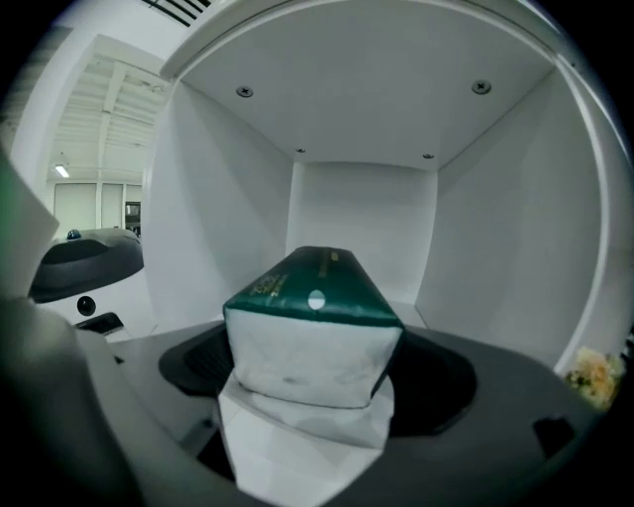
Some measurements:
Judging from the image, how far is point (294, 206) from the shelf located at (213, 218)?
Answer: approx. 6.8 inches
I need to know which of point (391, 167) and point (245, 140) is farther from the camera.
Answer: point (391, 167)
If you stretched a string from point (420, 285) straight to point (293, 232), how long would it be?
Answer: approx. 10.0 inches
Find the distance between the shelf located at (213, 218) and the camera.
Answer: approx. 5.3 inches
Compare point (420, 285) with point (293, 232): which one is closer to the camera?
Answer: point (420, 285)
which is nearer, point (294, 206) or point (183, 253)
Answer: point (183, 253)
